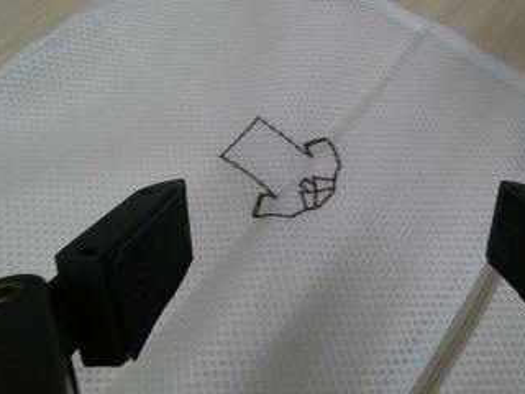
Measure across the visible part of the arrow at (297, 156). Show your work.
True size ≈ 4.9 cm
Edges: (256, 180), (329, 139)
Apparent size = √((329 − 256)² + (180 − 139)²) = 84 px
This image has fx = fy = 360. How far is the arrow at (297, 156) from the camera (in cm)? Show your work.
Depth = focal length × true size / apparent size = 360 × 4.9 / 84 = 21.0 cm
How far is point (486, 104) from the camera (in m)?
0.227
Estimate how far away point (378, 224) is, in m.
0.194
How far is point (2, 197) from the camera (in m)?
0.192
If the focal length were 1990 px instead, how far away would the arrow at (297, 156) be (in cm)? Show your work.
Depth = focal length × true size / apparent size = 1990 × 4.9 / 84 = 116.1 cm
